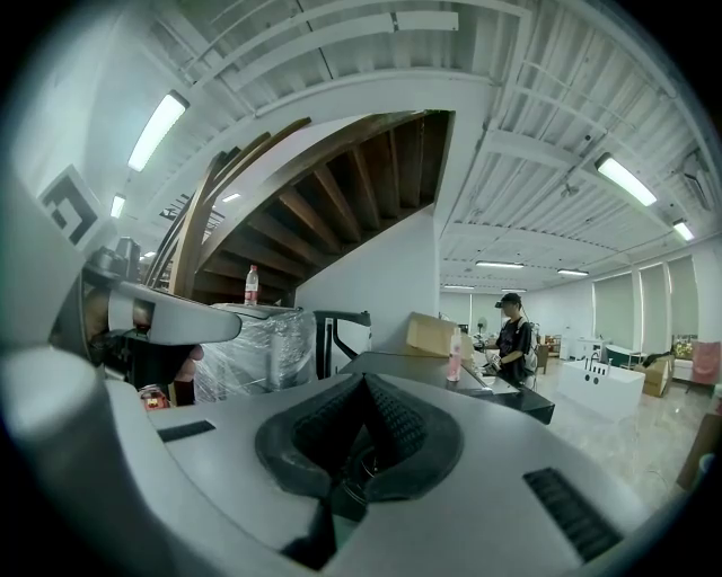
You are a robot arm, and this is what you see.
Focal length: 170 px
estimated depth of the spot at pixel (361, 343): 152 centimetres.
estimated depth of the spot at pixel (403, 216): 197 centimetres.
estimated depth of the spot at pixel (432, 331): 134 centimetres.
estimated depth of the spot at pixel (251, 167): 101 centimetres.
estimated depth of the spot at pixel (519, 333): 130 centimetres.
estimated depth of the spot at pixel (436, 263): 196 centimetres.
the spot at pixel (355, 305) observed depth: 201 centimetres.
